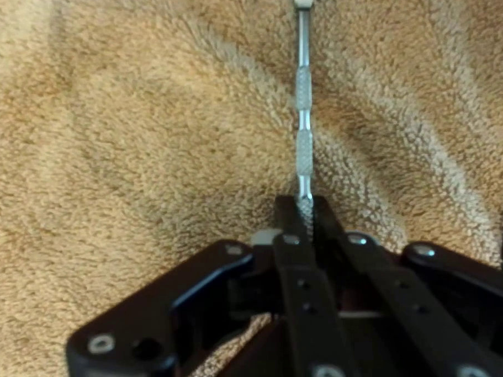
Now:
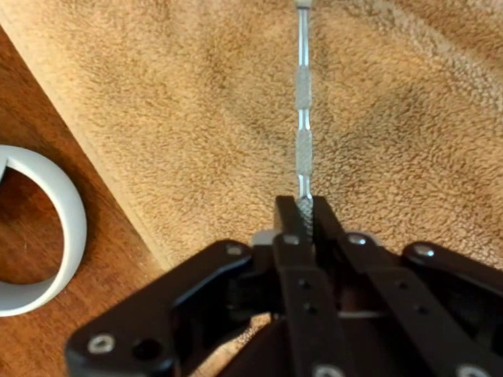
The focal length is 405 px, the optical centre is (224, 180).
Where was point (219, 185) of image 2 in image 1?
[15, 274]
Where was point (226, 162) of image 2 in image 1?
[27, 243]
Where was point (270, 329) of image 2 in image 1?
on the gripper
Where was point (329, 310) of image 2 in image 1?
on the gripper
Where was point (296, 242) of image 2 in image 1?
on the gripper
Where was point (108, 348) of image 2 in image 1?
on the gripper
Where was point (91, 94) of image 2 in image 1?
out of view
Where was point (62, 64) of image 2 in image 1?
out of view
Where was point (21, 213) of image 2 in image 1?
out of view
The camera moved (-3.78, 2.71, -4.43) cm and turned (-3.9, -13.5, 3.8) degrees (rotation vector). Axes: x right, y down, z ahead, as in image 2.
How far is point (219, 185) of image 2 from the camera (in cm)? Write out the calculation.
In image 1: (15, 274)
Lens distortion: small
Corrected for the turn = (15, 274) rotated by (3.9, 13.5, -3.8) degrees = (131, 248)
Shift in x = 131 - 219 = -88 px
Pixels from centre = 131 - 224 = -93 px
Depth = (focal length * move right - pixels from centre * move ahead) / shift = (405 * (-3.78) - (-93) * (-4.43)) / (-88) = (-1530.9 - 411.99) / (-88) = -1942.89 / (-88) = 22.1 cm
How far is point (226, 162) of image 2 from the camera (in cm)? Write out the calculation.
In image 1: (27, 243)
Lens distortion: small
Corrected for the turn = (27, 243) rotated by (3.9, 13.5, -3.8) degrees = (139, 220)
Shift in x = 139 - 226 = -87 px
Pixels from centre = 139 - 224 = -85 px
Depth = (focal length * move right - pixels from centre * move ahead) / shift = (405 * (-3.78) - (-85) * (-4.43)) / (-87) = (-1530.9 - 376.55) / (-87) = -1907.45 / (-87) = 21.9 cm
